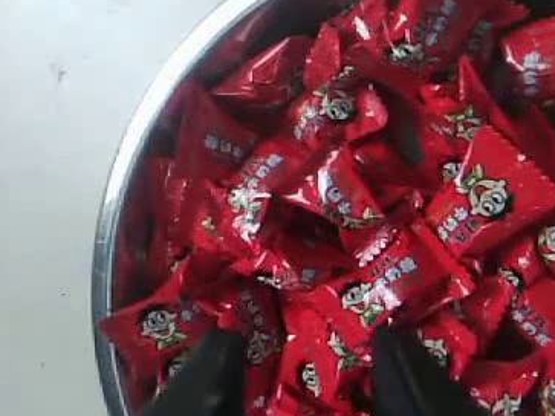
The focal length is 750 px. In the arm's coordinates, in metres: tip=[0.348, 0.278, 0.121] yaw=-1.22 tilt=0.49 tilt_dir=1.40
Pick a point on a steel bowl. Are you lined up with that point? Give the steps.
Steel bowl: at (259, 14)
Where the gripper would land: (464, 249)
Gap right in the image ≈ -0.066 m
Gap up in the image ≈ 0.070 m
Image right, in the arm's axes = (cos(yaw), sin(yaw)) = (cos(-1.22), sin(-1.22)) = (0.344, -0.939)
Image up, in the arm's axes = (-sin(yaw), cos(yaw)) = (0.939, 0.344)
Move = gap right × image right + gap up × image up = -0.066 × (0.344, -0.939) + 0.070 × (0.939, 0.344) = (0.043, 0.086) m
Target = tip + move = (0.348, 0.278) + (0.043, 0.086) = (0.391, 0.364) m
Length of the move = √(0.043² + 0.086²) = 0.096 m
Lined up (within 0.02 m)? 0.096 ≥ 0.02, so no
